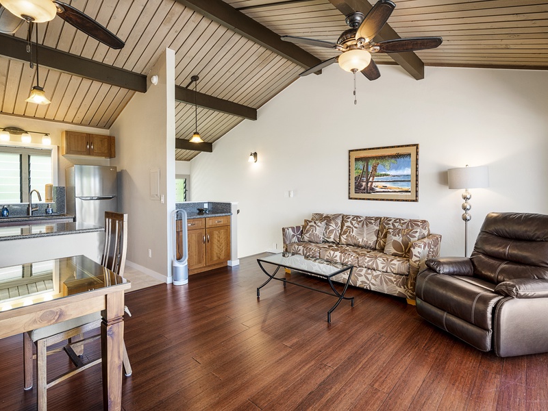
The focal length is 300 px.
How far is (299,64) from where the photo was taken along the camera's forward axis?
15.6 ft

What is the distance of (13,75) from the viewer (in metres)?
4.16

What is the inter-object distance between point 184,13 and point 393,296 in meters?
4.37

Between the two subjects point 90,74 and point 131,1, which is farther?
point 90,74

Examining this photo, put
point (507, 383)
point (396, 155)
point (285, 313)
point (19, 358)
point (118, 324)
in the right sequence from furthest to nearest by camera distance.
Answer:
point (396, 155)
point (285, 313)
point (19, 358)
point (507, 383)
point (118, 324)

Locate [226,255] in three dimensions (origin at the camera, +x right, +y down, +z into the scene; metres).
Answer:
(-0.82, 0.88, 5.16)

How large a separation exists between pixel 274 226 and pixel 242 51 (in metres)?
3.29

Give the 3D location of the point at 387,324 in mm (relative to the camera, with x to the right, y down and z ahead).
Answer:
(1121, 1174, 2900)

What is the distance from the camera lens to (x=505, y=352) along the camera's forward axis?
2.22m

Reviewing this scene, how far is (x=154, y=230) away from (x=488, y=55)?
487 cm

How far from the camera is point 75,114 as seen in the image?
5.30 m

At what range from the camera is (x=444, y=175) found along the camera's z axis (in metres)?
4.02

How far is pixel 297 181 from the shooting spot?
5.78m

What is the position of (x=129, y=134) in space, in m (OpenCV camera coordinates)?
(-2.51, -1.23, 5.21)

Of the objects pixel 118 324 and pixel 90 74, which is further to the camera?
pixel 90 74

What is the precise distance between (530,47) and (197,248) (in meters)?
4.77

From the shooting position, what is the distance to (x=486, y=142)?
3695 millimetres

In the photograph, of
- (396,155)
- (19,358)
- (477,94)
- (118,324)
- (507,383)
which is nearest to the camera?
(118,324)

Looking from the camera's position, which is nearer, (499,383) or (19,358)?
(499,383)

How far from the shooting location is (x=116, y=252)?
2.27 metres

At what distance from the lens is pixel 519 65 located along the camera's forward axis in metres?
3.41

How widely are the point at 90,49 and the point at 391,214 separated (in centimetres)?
480

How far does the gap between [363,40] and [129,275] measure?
14.5ft
